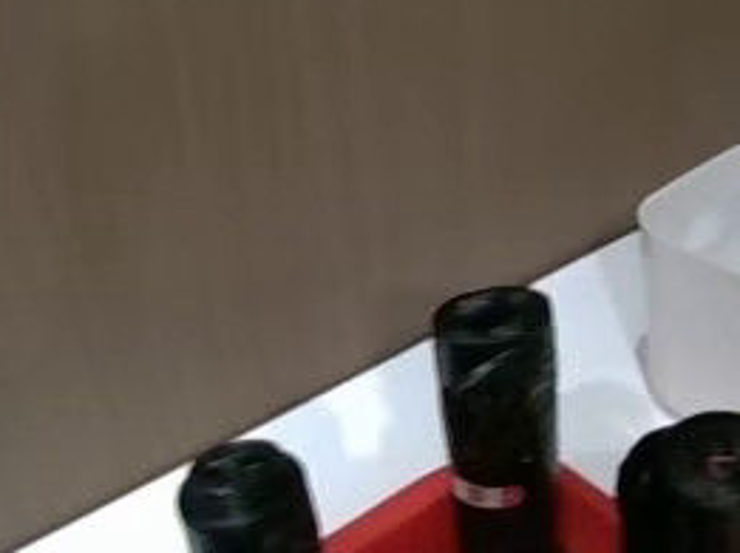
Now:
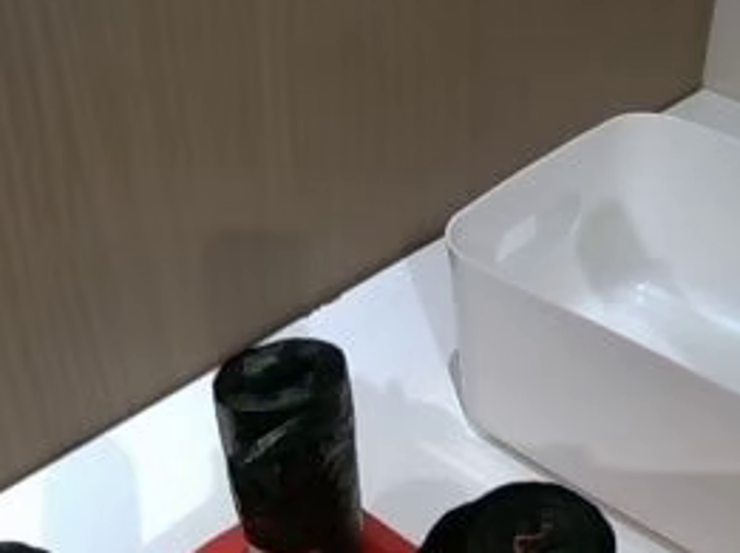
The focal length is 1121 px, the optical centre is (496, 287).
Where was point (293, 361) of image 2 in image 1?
[504, 305]
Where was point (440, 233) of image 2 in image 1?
[632, 223]
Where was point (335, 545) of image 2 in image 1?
[535, 481]
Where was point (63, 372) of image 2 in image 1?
[285, 339]
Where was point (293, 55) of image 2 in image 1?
[497, 52]
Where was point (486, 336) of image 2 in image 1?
[675, 312]
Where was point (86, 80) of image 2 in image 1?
[316, 69]
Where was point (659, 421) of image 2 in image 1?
out of view
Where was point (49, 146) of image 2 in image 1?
[283, 127]
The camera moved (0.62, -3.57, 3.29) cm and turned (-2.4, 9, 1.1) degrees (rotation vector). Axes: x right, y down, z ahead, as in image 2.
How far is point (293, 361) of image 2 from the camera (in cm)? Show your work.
Match in image 1: (504, 305)
Lens distortion: small
Without the rotation = (504, 305) rotated by (2.4, -9, -1.1) degrees = (327, 259)
Parallax in y = 259 - 361 = -102 px
Pixels from centre = 259 - 287 = -28 px
Depth = (focal length · move down - pixels from centre · move ahead) / parallax = (1121 · (-3.57) - (-28) · 3.29) / (-102) = (-4001.97 - (-92.12)) / (-102) = -3909.85 / (-102) = 38.3 cm
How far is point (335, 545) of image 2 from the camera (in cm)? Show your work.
Match in image 1: (535, 481)
Lens distortion: small
Without the rotation = (535, 481) rotated by (2.4, -9, -1.1) degrees = (362, 435)
Parallax in y = 435 - 545 = -110 px
Pixels from centre = 435 - 287 = 148 px
Depth = (focal length · move down - pixels from centre · move ahead) / parallax = (1121 · (-3.57) - 148 · 3.29) / (-110) = (-4001.97 - 486.92) / (-110) = -4488.89 / (-110) = 40.8 cm
